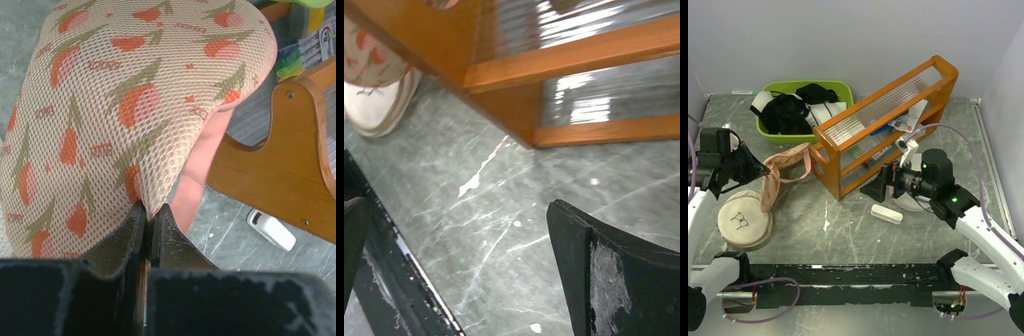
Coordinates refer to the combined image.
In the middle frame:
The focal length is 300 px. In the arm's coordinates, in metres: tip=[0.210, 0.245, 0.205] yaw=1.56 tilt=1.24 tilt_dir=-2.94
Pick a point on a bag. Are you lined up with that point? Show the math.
Bag: pixel (358, 43)
Going straight down, the gripper lands at: (569, 235)
Offset right in the picture ≈ -0.173 m
Offset up in the picture ≈ 0.208 m
Picture right, in the arm's axes = (cos(yaw), sin(yaw)) = (cos(1.56), sin(1.56)) = (0.011, 1.000)
Picture up, in the arm's axes = (-sin(yaw), cos(yaw)) = (-1.000, 0.011)
Move = offset right × picture right + offset up × picture up = -0.173 × (0.011, 1.000) + 0.208 × (-1.000, 0.011) = (-0.210, -0.171) m
New position = tip + move = (0.210, 0.245) + (-0.210, -0.171) = (0.000, 0.074) m
Length of the move = √((-0.210)² + (-0.171)²) = 0.271 m
Lined up (within 0.02 m)? 0.271 ≥ 0.02, so no
